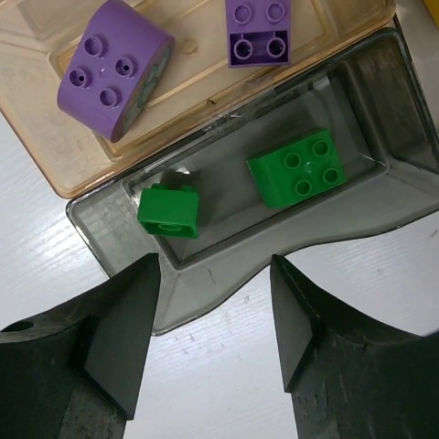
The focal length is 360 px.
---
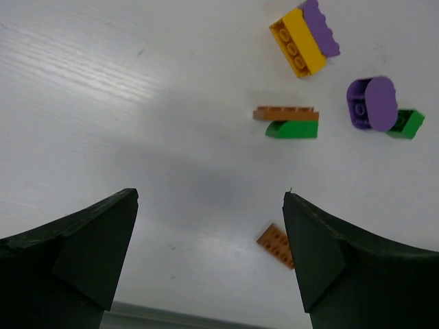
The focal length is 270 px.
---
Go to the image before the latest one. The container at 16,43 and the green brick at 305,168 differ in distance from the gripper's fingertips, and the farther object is the container.
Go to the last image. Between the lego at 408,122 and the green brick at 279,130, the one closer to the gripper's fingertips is the green brick.
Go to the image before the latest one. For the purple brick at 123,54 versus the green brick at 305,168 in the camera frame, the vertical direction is up.
